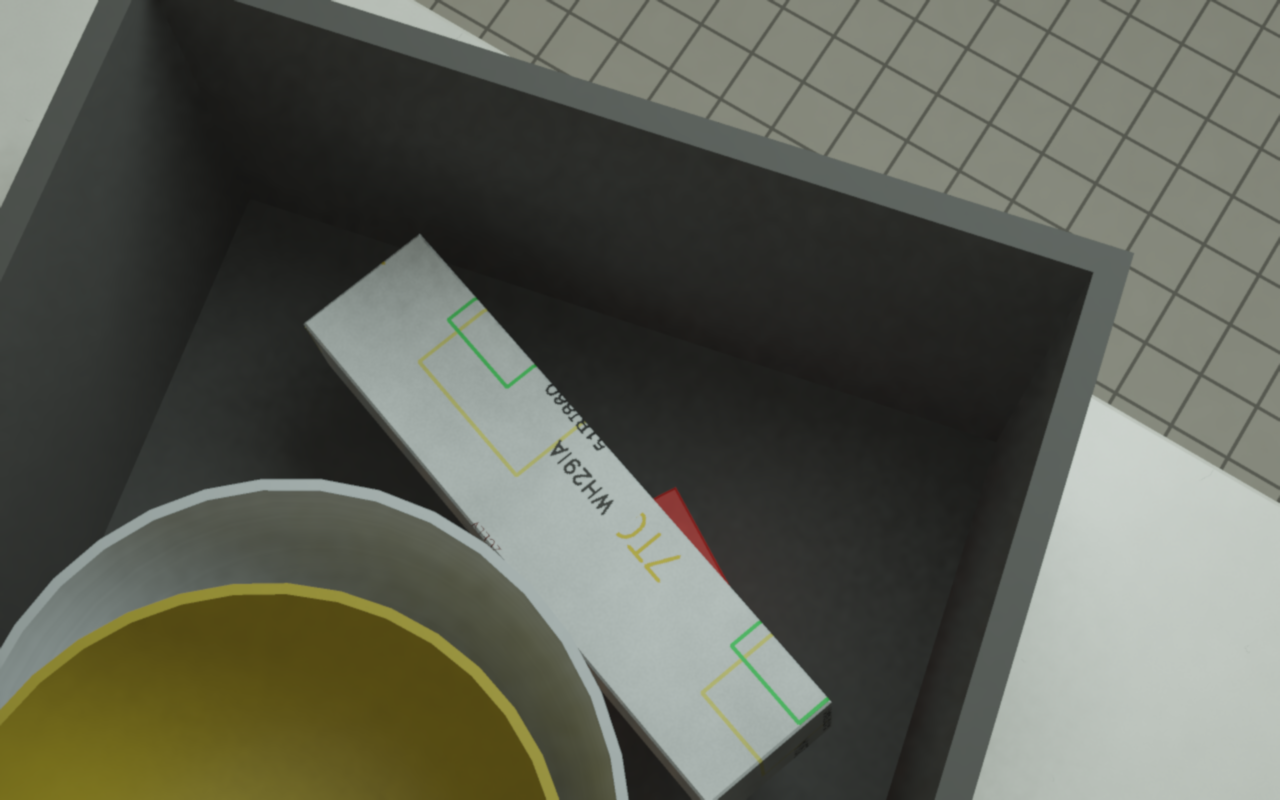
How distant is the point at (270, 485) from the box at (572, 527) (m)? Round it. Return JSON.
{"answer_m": 0.11}
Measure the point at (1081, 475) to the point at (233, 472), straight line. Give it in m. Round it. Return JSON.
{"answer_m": 0.30}
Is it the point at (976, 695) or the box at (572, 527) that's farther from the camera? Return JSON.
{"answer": "box at (572, 527)"}
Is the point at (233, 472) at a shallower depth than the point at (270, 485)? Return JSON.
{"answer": false}
